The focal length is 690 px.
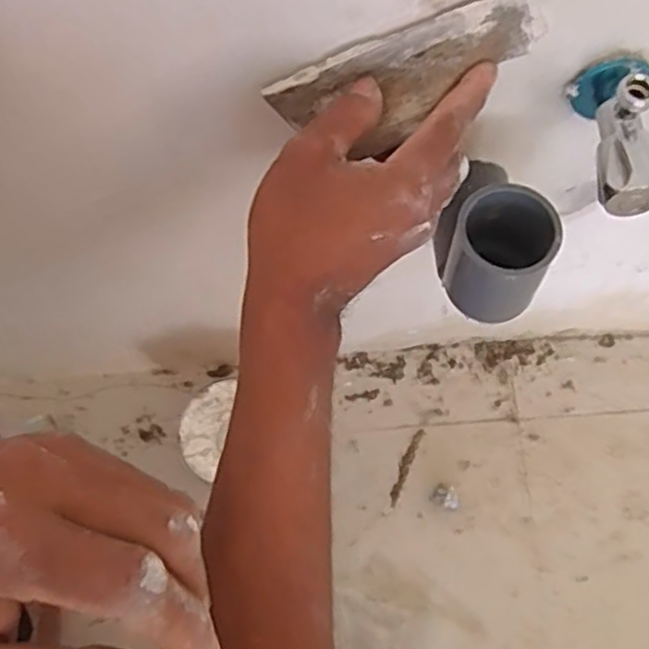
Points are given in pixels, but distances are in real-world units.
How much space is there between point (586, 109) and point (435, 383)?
390 millimetres

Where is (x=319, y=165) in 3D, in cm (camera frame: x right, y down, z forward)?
(-0.1, -7.2, 32.4)

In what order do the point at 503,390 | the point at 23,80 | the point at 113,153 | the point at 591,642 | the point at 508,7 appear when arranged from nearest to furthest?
the point at 508,7 → the point at 23,80 → the point at 113,153 → the point at 591,642 → the point at 503,390

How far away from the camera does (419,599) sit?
2.091ft

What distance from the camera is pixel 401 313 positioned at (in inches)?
26.69

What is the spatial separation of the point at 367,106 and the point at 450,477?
0.445 m

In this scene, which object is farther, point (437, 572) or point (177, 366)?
point (177, 366)

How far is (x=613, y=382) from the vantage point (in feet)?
2.347

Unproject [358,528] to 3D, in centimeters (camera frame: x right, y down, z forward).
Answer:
(3.4, 20.3, 67.1)

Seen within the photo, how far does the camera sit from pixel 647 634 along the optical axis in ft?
1.994

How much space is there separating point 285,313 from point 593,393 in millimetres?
497

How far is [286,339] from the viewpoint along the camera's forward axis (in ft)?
1.082

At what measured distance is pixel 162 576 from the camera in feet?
0.673

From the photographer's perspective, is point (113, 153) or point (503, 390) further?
point (503, 390)

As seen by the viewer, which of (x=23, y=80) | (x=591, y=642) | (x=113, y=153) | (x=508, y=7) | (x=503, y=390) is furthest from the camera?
(x=503, y=390)

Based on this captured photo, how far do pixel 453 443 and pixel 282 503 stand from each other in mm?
409

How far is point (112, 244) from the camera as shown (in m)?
0.518

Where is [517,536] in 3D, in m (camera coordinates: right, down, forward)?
(0.192, 0.211, 0.655)

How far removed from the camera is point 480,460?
0.692 m

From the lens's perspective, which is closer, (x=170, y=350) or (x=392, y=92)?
(x=392, y=92)

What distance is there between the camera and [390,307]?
672mm

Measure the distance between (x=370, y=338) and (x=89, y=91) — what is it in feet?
1.285

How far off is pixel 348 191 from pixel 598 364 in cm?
50.7
